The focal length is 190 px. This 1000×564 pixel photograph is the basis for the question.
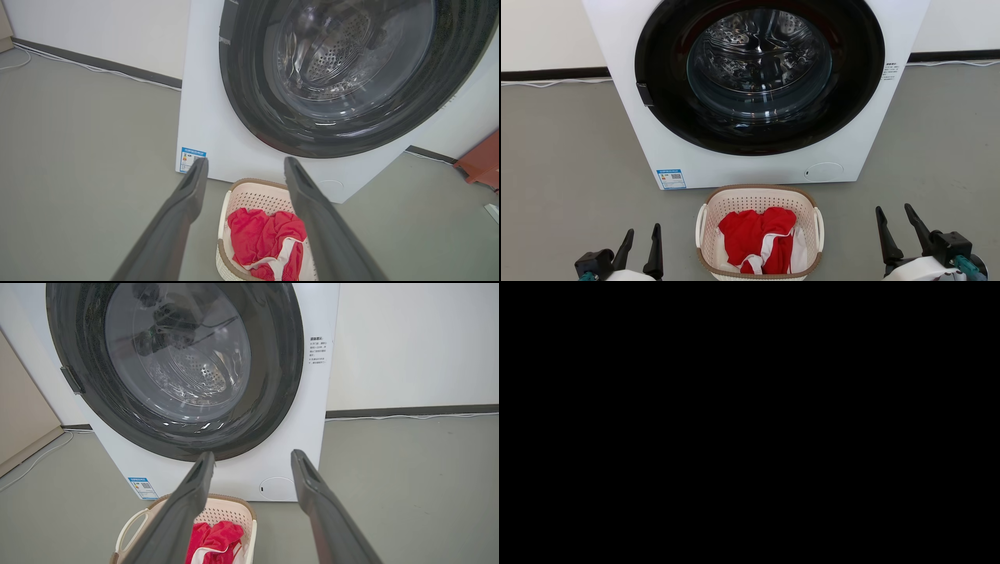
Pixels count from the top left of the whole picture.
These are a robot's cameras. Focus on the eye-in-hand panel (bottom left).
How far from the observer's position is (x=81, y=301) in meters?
0.309

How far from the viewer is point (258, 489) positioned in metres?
0.554

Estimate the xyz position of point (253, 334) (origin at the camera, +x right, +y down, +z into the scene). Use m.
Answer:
(0.008, -0.150, 0.318)

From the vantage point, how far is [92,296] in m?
0.306

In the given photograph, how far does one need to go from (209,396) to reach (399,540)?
0.593m

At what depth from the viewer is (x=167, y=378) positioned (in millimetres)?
426

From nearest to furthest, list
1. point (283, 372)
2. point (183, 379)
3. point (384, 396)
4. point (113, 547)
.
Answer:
point (283, 372), point (183, 379), point (113, 547), point (384, 396)

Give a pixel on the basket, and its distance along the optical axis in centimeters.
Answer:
[230,513], 49.0 centimeters

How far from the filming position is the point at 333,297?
0.958 feet

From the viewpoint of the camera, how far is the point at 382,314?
2.175 feet

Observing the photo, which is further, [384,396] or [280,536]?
[384,396]

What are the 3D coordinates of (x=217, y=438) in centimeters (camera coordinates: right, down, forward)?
(-7.3, 3.2, 44.5)

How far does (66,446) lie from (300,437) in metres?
1.372

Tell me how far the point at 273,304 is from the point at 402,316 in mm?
674

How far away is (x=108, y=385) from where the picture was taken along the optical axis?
405 mm

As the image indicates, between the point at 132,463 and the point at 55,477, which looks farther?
the point at 55,477

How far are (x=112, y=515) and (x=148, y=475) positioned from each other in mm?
252

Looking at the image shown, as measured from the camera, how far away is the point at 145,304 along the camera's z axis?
335 millimetres
